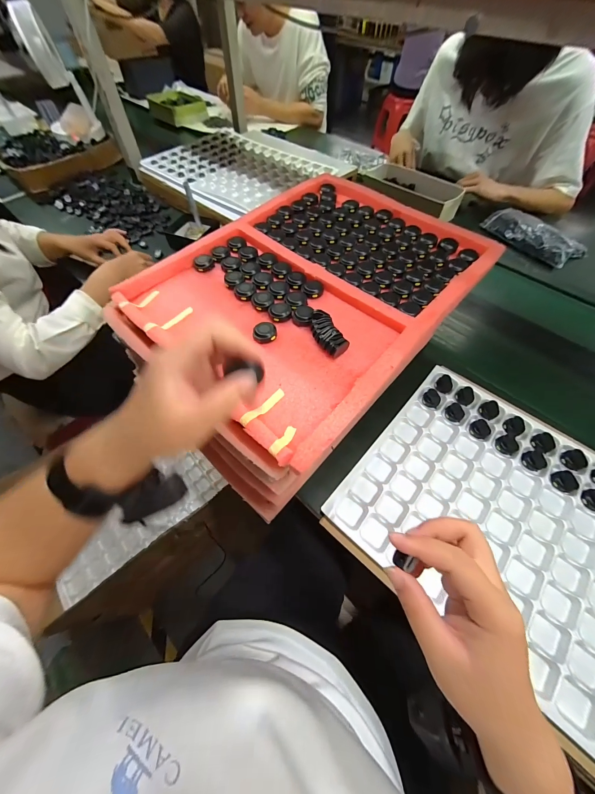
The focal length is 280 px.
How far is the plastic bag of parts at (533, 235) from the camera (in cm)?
82.1
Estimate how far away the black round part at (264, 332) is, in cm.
36.5
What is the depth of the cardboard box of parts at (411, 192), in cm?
88.4
